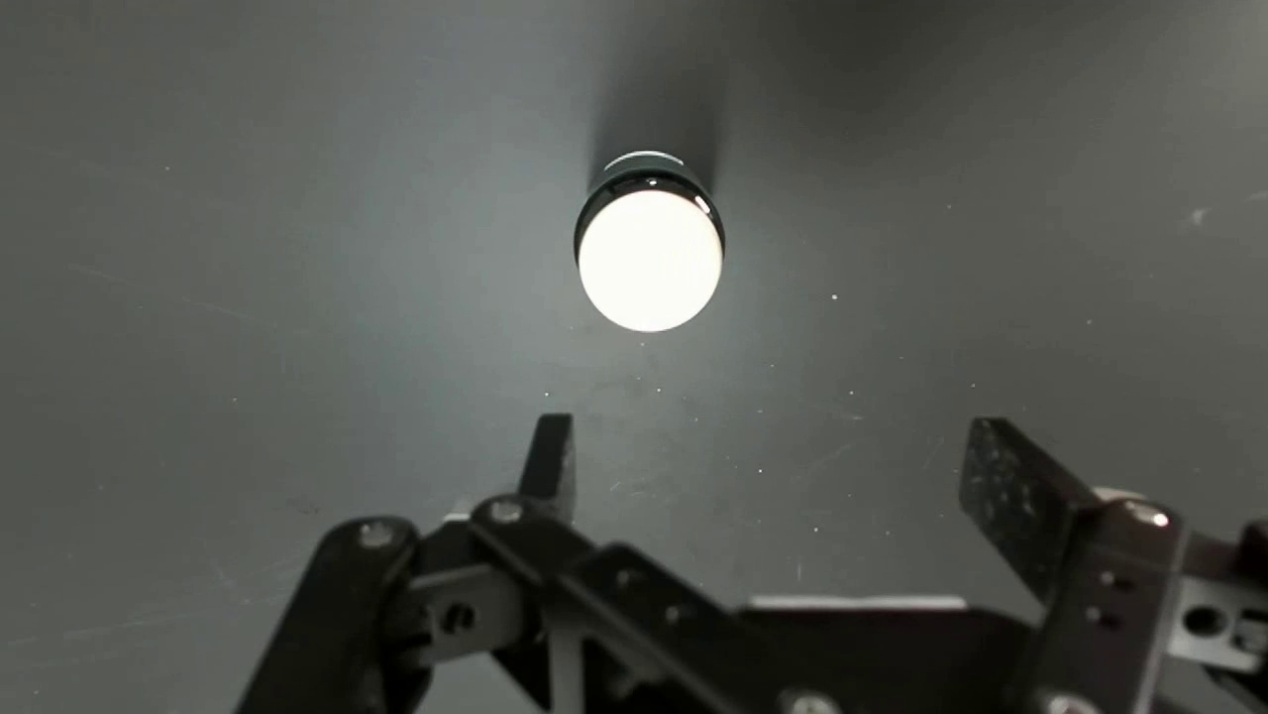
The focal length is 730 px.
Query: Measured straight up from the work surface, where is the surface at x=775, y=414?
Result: ~0.0 cm
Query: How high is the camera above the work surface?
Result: ~38.8 cm
